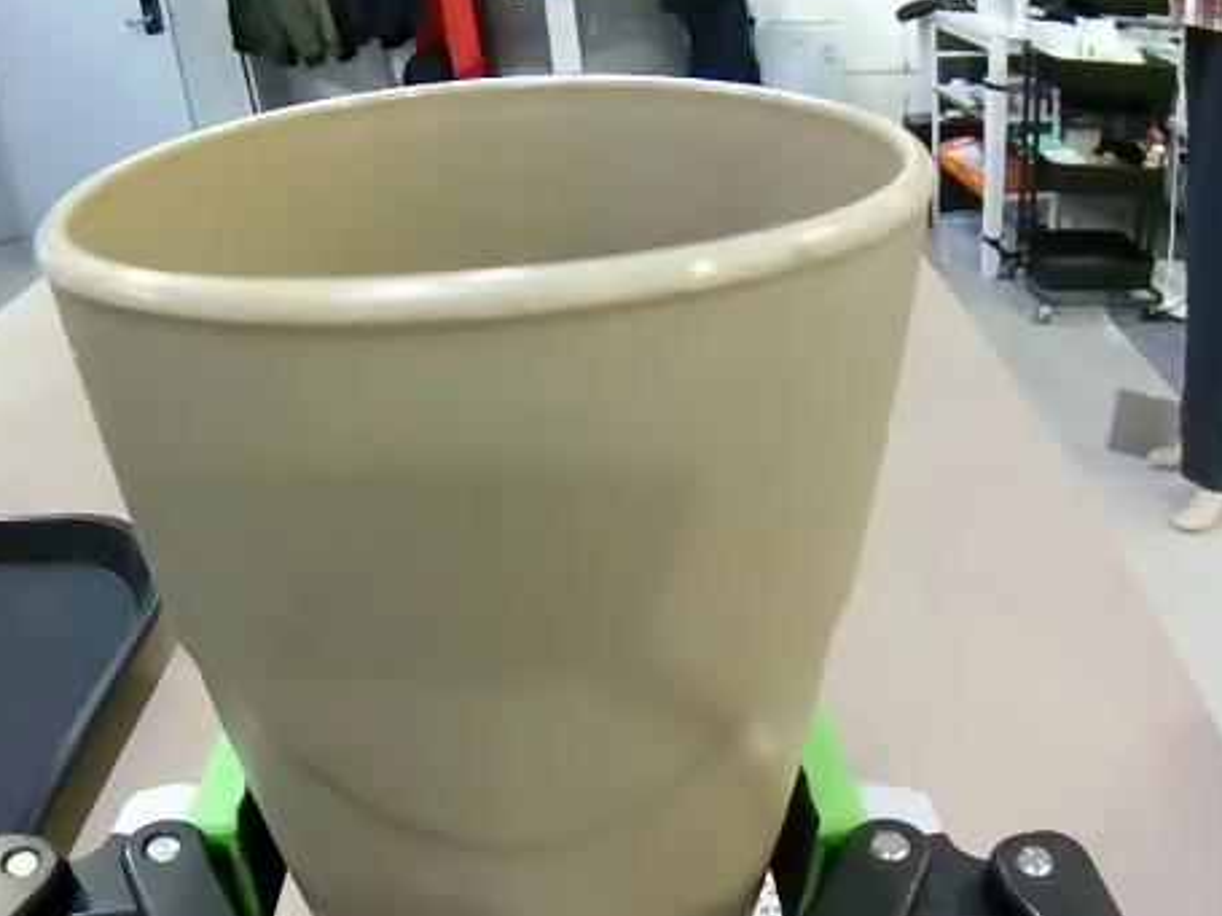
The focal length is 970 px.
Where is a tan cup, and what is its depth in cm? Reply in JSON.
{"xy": [492, 385], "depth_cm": 5.8}
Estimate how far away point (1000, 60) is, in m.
2.226
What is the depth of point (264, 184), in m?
0.111
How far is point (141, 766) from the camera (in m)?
0.237
